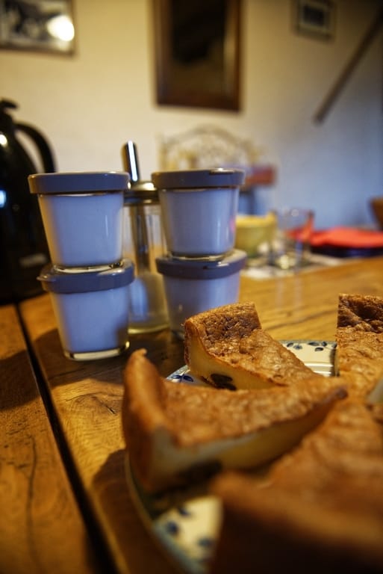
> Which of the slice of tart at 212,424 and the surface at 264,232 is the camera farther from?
the surface at 264,232
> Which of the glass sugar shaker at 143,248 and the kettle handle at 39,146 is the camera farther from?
the kettle handle
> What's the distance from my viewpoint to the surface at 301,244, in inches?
27.0in
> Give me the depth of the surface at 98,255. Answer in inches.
14.1in
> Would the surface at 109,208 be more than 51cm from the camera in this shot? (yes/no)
no
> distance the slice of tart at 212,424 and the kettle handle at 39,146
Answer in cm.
42.0cm
